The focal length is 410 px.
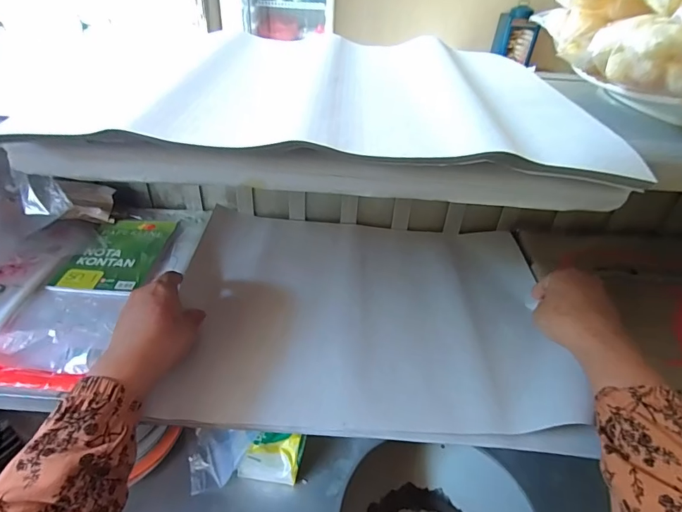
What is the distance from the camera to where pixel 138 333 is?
0.360m

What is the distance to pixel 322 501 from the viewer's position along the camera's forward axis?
0.714 metres

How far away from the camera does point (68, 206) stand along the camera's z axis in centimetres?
53.3

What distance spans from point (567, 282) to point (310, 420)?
295 mm

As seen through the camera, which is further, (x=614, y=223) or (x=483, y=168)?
(x=614, y=223)

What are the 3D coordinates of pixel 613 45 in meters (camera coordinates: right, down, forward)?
(0.224, -0.173, 0.343)

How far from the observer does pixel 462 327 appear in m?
0.471

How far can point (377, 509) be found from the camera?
2.810 ft

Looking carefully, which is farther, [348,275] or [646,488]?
[348,275]

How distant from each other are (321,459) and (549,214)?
0.586m

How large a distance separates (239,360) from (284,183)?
208 mm

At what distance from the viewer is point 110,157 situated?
0.933 feet

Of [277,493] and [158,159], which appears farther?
[277,493]

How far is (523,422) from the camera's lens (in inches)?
14.53

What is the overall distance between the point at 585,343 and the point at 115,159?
0.417 meters

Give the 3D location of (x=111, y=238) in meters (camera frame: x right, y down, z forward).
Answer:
(-0.323, -0.025, 0.571)

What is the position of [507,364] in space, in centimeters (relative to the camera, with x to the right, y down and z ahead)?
(17.2, 11.2, 42.9)

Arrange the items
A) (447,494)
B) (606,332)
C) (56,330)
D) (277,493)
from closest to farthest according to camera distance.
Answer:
(606,332) < (56,330) < (277,493) < (447,494)

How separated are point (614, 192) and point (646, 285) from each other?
0.313 metres

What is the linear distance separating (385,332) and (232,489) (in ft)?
1.619

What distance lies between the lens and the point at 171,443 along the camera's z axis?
0.751 meters

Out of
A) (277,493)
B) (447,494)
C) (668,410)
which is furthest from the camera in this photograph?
(447,494)

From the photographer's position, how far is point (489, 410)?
0.384m
